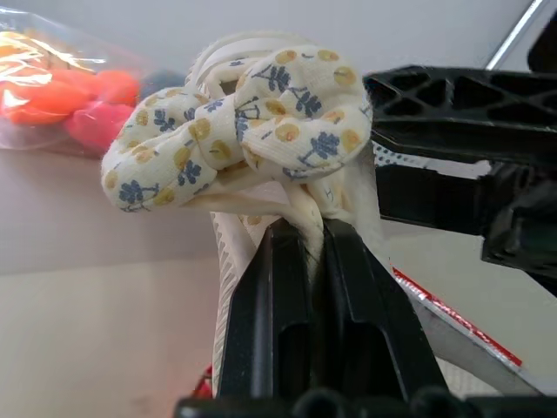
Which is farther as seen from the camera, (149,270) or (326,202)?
(149,270)

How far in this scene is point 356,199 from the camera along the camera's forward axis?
98 mm

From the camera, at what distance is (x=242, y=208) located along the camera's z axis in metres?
0.080

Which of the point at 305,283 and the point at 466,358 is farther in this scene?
the point at 466,358

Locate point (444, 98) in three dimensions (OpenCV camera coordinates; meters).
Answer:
(0.044, -0.029, 0.090)

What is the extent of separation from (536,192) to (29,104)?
315 mm

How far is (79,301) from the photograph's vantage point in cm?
20.8

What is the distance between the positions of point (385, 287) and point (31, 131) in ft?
0.977

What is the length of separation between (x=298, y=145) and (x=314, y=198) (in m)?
0.024

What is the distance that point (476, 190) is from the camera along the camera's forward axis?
140 millimetres

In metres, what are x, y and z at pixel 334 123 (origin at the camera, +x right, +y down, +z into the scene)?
(0.011, -0.016, 0.065)

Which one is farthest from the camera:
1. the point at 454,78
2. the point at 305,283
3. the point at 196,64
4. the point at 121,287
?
the point at 121,287

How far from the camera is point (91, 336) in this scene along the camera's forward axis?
0.638 feet

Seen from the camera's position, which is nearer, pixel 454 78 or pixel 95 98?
pixel 454 78

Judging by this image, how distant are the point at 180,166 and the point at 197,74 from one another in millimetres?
53

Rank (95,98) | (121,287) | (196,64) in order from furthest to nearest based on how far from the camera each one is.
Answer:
1. (95,98)
2. (121,287)
3. (196,64)

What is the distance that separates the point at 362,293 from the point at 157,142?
5.0cm

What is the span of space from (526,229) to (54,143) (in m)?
0.319

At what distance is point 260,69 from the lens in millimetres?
70

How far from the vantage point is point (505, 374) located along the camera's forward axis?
292mm

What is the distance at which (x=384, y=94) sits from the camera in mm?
94

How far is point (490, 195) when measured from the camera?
13.1 centimetres

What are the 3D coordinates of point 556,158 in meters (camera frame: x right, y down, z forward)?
(0.067, -0.012, 0.081)
